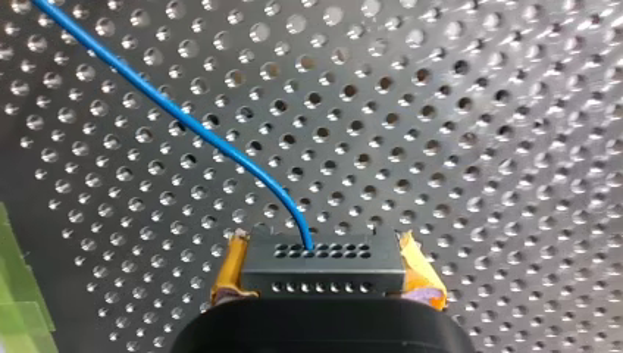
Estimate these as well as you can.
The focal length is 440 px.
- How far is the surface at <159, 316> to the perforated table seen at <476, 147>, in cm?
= 23.0
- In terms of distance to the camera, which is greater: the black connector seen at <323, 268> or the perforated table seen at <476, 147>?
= perforated table
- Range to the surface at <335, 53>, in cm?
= 23.9
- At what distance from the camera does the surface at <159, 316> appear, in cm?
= 30.0
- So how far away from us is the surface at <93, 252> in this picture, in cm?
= 28.4
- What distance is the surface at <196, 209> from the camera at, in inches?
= 10.7
